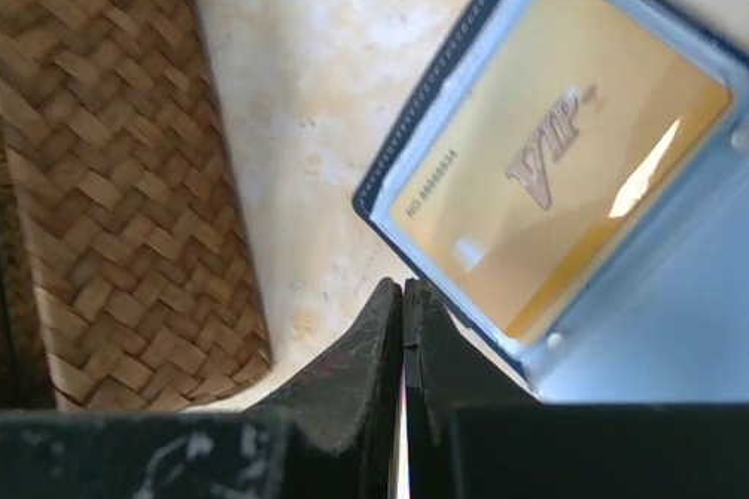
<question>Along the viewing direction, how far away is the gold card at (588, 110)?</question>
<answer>0.162 m</answer>
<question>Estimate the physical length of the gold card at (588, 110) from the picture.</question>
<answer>0.084 m</answer>
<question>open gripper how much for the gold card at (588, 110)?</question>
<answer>0.057 m</answer>
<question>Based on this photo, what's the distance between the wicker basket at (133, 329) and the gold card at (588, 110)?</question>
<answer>0.148 m</answer>
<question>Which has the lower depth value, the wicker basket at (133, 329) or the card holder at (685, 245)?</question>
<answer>The card holder</answer>
